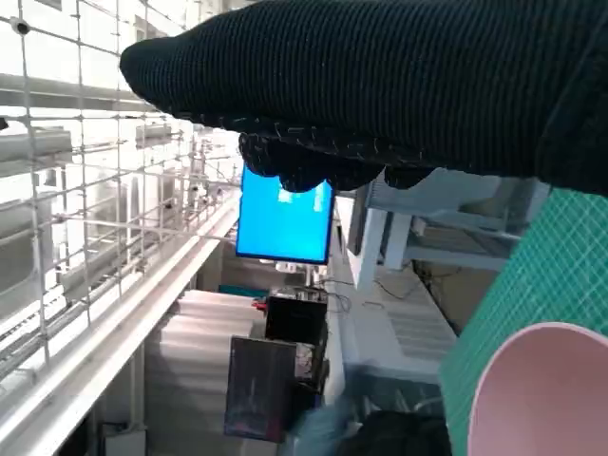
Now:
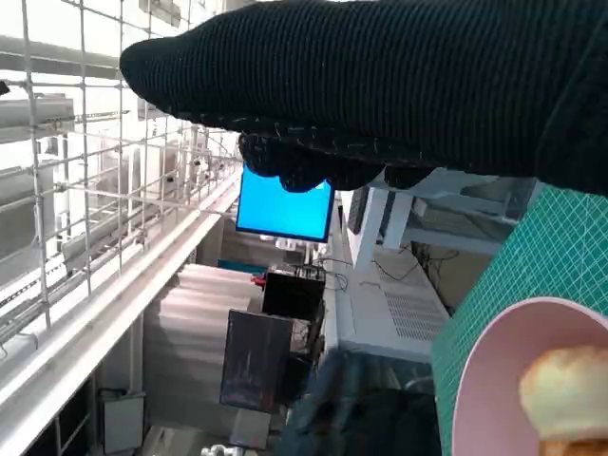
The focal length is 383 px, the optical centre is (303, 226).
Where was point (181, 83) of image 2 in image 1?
on the gripper
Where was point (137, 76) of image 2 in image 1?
on the gripper
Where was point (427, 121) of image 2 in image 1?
on the gripper
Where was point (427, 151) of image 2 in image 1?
on the gripper
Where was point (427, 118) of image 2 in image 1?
on the gripper
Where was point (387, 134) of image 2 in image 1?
on the gripper
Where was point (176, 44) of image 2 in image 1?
on the gripper
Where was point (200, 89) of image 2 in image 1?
on the gripper
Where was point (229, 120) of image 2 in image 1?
on the gripper
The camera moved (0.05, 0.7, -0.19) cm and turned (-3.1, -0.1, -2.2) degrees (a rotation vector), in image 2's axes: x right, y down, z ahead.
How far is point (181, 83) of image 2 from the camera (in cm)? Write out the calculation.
In image 1: it moves with the camera, so can't triangulate
Depth by eye ~ 7.6 cm
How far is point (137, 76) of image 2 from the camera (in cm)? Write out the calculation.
In image 1: it moves with the camera, so can't triangulate
Depth by eye ~ 8.1 cm
